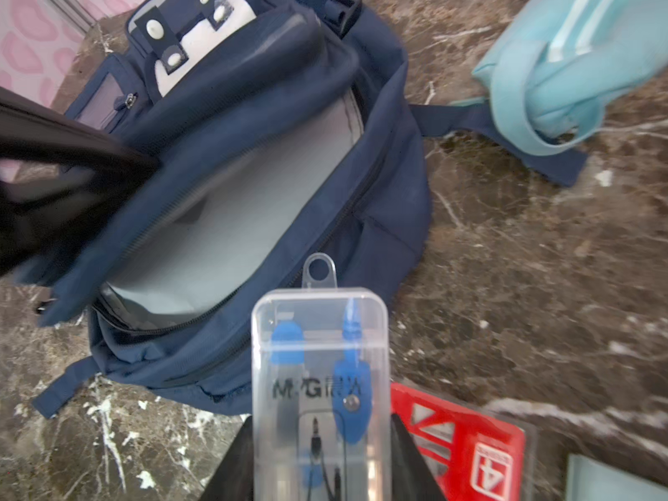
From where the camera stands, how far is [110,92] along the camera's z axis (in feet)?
0.993

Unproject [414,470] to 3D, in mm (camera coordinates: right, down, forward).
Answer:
(19, 49, 68)

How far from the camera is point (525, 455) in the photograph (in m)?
0.166

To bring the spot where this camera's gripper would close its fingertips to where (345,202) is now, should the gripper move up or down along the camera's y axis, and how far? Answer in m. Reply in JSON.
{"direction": "up", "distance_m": 0.075}

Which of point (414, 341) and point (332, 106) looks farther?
point (414, 341)

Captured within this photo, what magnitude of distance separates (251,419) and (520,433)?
0.161 metres

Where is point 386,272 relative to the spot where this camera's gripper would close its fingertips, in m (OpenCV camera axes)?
(0.039, -0.037, 0.086)

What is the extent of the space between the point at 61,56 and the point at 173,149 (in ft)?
2.556

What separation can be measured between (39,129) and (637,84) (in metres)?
0.273

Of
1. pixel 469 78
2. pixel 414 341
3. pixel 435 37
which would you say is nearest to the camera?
pixel 414 341

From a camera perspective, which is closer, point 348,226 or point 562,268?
point 348,226

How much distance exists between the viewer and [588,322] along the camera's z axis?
17.5 centimetres

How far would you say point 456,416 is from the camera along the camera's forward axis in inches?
6.88

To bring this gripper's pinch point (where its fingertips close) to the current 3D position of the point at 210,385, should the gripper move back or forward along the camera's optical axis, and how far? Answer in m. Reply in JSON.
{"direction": "forward", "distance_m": 0.067}

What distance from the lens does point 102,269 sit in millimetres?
129

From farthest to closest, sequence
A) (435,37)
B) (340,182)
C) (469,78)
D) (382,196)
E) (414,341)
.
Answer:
(435,37), (469,78), (414,341), (382,196), (340,182)

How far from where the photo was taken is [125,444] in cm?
24.6

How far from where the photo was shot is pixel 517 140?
6.87 inches

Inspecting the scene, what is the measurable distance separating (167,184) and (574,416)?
0.242 m

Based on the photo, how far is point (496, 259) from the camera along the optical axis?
0.200m

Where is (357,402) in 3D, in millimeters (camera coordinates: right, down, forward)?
(6, 40, 80)

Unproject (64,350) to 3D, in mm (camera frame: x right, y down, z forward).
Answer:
(-311, 108, 306)

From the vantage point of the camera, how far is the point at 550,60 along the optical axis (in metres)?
0.186

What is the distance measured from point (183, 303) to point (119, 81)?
0.984 ft

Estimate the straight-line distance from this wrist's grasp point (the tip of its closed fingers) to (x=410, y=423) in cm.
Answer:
11.5

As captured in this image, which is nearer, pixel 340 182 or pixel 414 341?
pixel 340 182

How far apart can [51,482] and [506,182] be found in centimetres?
48.1
